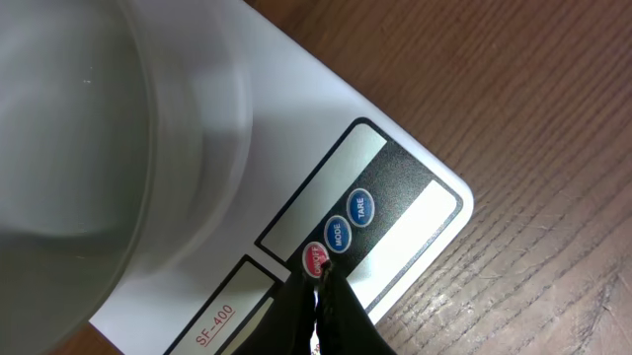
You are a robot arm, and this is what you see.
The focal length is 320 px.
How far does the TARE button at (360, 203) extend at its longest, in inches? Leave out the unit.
0.6

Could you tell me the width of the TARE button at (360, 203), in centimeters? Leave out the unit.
1.1

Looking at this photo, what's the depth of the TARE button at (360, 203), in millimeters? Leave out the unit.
128

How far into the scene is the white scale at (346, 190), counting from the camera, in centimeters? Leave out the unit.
12.7

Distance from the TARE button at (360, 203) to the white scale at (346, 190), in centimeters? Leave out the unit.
0.8

